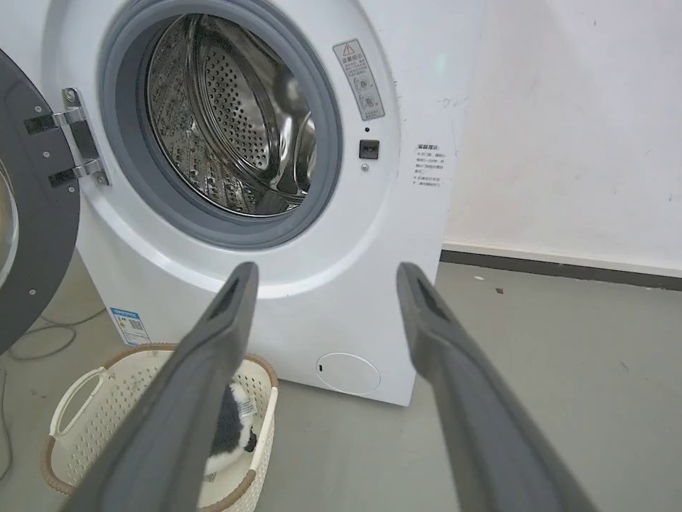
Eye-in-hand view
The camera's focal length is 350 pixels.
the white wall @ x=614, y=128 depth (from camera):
0.740m
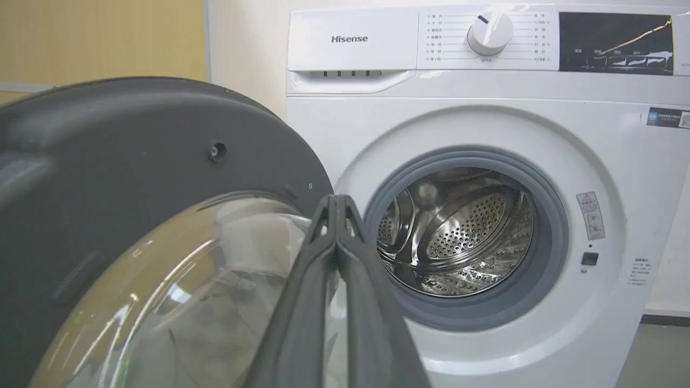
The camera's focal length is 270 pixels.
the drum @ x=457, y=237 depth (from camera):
0.783m
